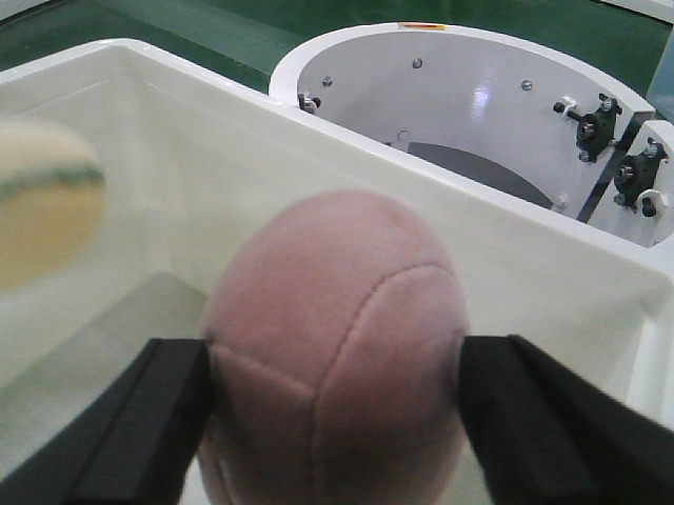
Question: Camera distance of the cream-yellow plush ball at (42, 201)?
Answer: 26.3cm

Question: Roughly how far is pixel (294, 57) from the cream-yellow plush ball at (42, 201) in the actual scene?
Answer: 52.9cm

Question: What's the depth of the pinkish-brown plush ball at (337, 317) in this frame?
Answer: 9.9cm

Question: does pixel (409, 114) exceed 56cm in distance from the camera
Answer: yes

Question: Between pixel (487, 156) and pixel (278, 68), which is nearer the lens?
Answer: pixel (278, 68)

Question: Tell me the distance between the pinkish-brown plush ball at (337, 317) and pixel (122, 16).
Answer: 108.4cm

